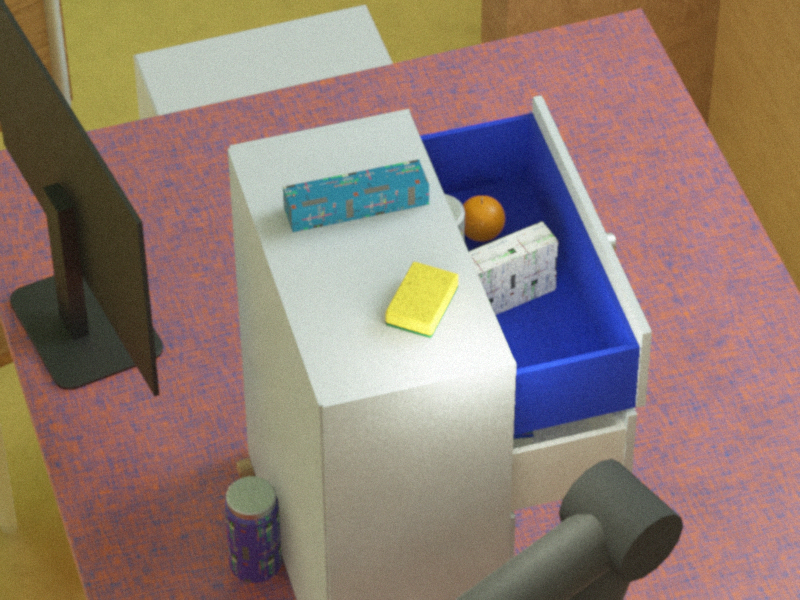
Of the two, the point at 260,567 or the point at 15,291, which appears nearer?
the point at 260,567

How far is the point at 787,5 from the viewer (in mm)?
5372

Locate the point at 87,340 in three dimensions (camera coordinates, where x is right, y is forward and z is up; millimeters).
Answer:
(-459, 4399, -59)

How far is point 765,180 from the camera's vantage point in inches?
224.64

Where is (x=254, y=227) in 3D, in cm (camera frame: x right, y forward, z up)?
(-18.1, 373.3, 9.0)

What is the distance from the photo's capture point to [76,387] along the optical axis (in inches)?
170.97

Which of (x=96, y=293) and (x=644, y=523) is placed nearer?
(x=644, y=523)

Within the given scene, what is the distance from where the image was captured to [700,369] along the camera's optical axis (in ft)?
14.33

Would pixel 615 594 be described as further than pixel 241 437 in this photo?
No

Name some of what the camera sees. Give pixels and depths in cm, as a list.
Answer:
- jar (253,529): 401.4 cm
- box (356,195): 370.6 cm

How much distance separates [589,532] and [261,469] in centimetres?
73.2

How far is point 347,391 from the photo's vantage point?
139.36 inches

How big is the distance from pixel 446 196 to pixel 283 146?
21.9 centimetres

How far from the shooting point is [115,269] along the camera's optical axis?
4112mm

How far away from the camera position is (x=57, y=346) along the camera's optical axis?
4.39 m

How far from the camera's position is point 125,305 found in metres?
4.13

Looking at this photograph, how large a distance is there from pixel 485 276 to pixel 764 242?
90.3 centimetres

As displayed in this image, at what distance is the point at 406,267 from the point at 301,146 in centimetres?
25.1
